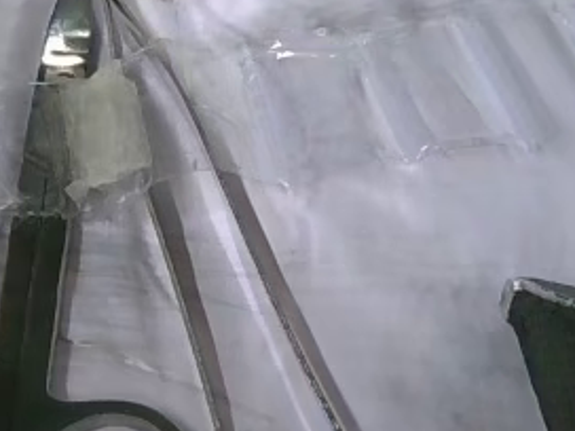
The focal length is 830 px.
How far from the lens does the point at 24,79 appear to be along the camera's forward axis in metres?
0.13

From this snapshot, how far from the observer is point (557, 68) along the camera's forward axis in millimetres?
143

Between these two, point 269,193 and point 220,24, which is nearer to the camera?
point 269,193

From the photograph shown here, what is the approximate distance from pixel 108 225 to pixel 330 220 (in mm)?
30

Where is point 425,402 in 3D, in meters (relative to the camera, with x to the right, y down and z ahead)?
(0.016, 0.022, 0.099)

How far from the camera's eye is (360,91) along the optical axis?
0.449 feet

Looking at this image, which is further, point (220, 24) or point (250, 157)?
point (220, 24)

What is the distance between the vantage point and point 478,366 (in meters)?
0.10

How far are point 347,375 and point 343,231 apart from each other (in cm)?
2.3

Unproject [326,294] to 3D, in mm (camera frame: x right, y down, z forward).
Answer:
(5, 10, 108)

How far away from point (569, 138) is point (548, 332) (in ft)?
0.14

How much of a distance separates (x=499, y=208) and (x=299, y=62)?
42mm

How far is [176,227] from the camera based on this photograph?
0.368 feet

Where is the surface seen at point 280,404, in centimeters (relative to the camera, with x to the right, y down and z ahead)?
(-0.1, 2.2, 9.6)

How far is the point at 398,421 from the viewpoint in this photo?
0.316 feet

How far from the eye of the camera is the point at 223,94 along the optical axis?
0.13 m

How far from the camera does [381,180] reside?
0.402ft

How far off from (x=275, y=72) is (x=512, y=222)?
0.04 m

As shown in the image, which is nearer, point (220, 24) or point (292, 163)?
point (292, 163)

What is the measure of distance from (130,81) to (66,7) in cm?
2.4

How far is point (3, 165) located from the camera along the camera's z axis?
11.7 centimetres
